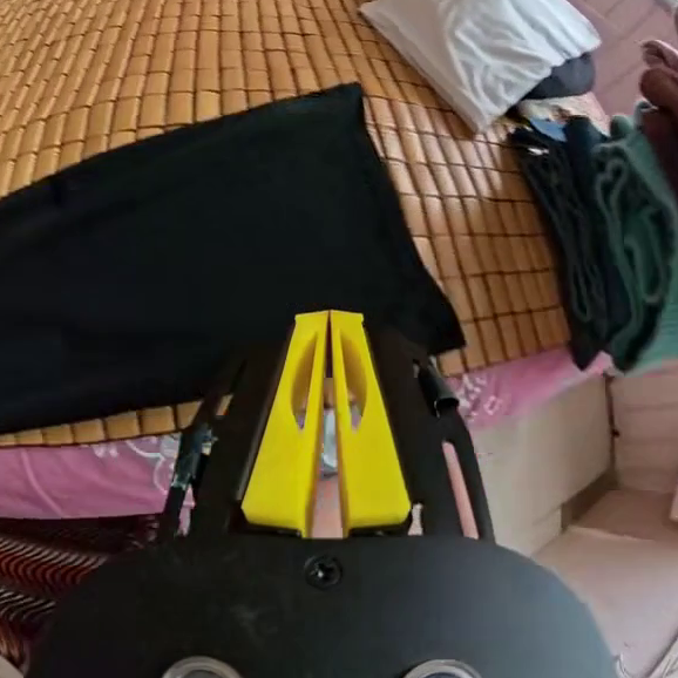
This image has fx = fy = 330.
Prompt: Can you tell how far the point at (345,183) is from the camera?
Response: It's roughly 0.232 meters from the lens.

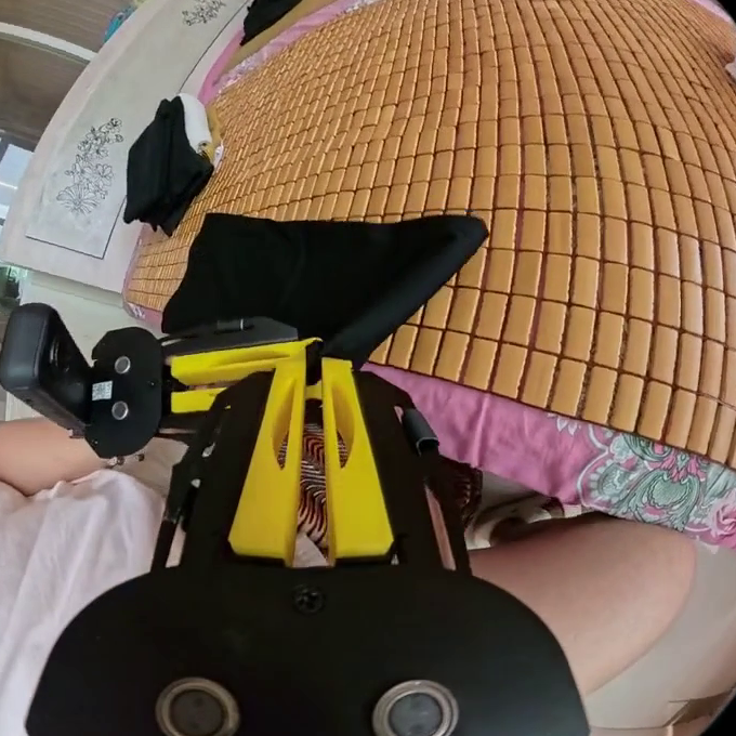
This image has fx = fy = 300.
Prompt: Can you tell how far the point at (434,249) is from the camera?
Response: It's roughly 0.246 meters from the lens.

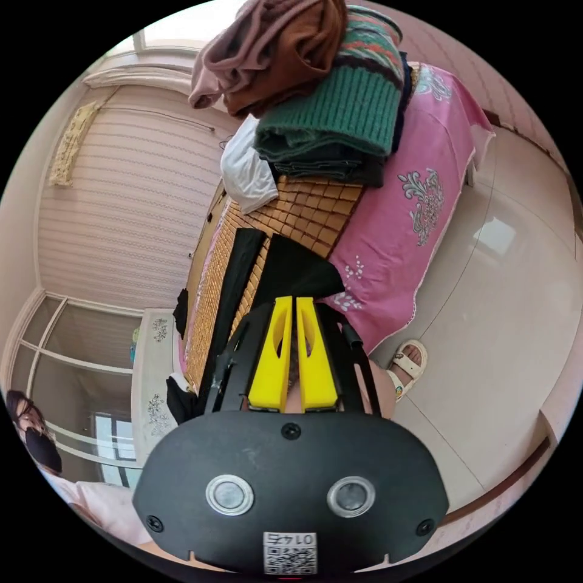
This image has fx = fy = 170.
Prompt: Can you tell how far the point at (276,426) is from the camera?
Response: It's roughly 0.045 meters from the lens.

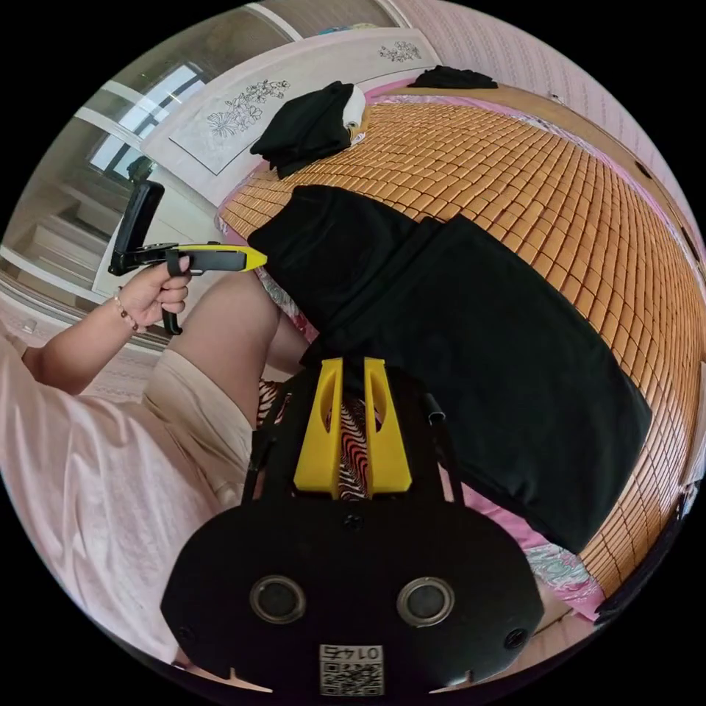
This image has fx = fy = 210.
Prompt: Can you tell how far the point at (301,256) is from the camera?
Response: It's roughly 0.290 meters from the lens.

